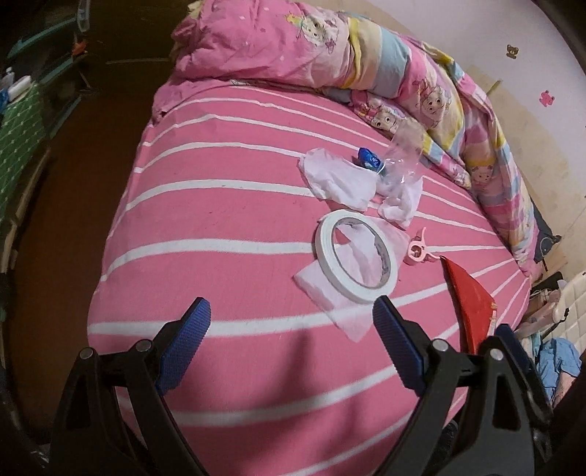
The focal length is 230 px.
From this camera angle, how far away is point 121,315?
13.8 cm

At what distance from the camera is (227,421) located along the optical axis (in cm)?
10.8

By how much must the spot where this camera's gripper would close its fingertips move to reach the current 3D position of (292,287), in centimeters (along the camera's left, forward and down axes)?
(-0.2, 5.0, 0.4)

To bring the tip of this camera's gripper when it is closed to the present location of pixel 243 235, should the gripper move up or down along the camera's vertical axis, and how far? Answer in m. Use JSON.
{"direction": "up", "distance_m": 0.037}

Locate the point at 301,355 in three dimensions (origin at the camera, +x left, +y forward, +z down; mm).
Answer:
(-8, 153, 87)

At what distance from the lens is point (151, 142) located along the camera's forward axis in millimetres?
267

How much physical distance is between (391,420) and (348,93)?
0.619 m

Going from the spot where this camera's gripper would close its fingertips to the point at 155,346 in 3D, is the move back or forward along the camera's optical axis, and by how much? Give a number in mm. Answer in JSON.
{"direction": "back", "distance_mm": 61}

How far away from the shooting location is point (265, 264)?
0.182 metres

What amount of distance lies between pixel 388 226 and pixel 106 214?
818 mm

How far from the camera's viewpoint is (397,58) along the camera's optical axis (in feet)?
1.103

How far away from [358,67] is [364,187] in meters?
0.344

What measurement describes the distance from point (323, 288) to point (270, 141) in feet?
0.648

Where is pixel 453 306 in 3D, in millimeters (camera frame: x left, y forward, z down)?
(-248, 267, 102)

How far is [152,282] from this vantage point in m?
0.148

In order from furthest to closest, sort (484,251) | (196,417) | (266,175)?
1. (484,251)
2. (266,175)
3. (196,417)

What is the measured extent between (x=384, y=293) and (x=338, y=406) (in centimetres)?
11.7

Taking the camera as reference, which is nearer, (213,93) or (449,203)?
(213,93)

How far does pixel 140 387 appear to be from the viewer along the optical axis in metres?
0.048

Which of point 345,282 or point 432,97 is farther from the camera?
point 432,97

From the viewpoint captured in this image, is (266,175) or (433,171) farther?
(433,171)

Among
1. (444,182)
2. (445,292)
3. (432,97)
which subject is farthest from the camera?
(444,182)

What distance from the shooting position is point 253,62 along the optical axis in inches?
12.66

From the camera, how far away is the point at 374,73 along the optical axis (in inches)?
14.85

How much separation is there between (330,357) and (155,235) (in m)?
0.177

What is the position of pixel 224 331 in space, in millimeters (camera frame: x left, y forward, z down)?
(46, 142, 64)

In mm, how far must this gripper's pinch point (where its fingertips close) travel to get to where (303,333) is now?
50
